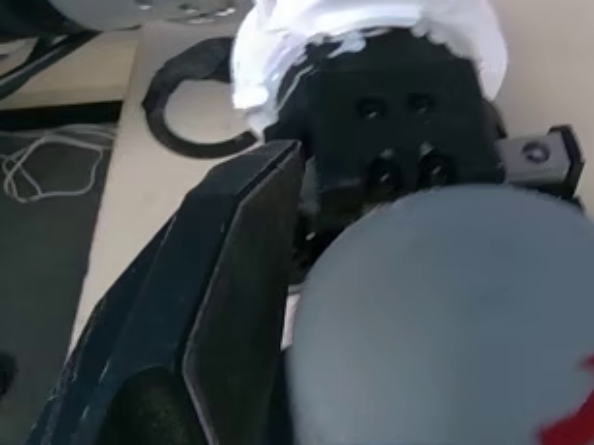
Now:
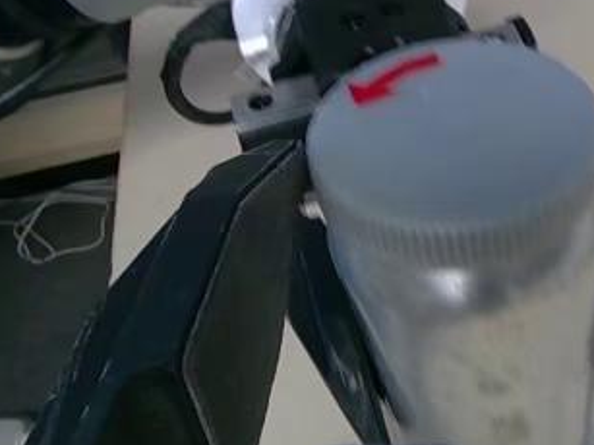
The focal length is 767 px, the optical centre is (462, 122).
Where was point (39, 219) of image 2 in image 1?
[30, 157]
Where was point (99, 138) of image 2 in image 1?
[102, 84]
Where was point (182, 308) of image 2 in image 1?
on the gripper
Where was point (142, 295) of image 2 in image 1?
on the gripper
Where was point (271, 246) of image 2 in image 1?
on the gripper
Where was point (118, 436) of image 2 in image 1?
on the gripper
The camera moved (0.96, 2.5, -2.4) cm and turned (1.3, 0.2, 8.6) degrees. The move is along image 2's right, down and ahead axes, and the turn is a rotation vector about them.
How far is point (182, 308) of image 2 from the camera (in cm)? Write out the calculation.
Match in image 1: it moves with the camera, so can't triangulate
Estimated depth ≈ 8.2 cm
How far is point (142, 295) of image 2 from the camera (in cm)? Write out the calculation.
Match in image 1: it moves with the camera, so can't triangulate
Estimated depth ≈ 8.4 cm
